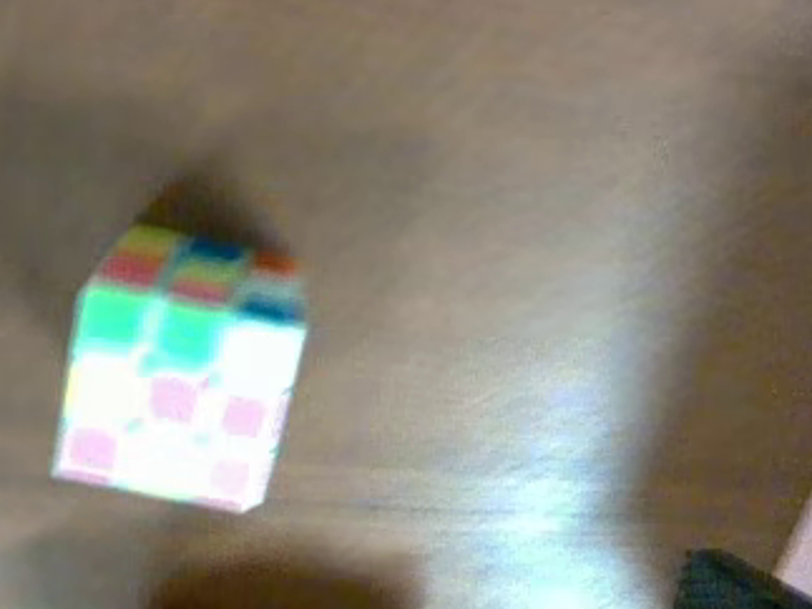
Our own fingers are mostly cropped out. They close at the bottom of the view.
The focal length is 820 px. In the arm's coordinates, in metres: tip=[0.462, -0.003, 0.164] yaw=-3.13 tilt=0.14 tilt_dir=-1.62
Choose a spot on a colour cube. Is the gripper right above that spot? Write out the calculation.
Colour cube: at (192, 305)
Spot straight below the gripper: (287, 245)
Gap right in the image ≈ -0.024 m
Gap up in the image ≈ -0.003 m
Image right, in the arm's axes = (cos(yaw), sin(yaw)) = (cos(-3.13), sin(-3.13)) = (-1.000, -0.012)
Image up, in the arm's axes = (-sin(yaw), cos(yaw)) = (0.012, -1.000)
Move = gap right * image right + gap up * image up = -0.024 * (-1.000, -0.012) + (-0.003) * (0.012, -1.000) = (0.024, 0.003) m
New position = tip + move = (0.462, -0.003) + (0.024, 0.003) = (0.486, 0.000) m
Distance to move = sqrt(0.024^2 + 0.003^2) = 0.024 m
Lined up (within 0.02 m)? 0.024 >= 0.02, so no
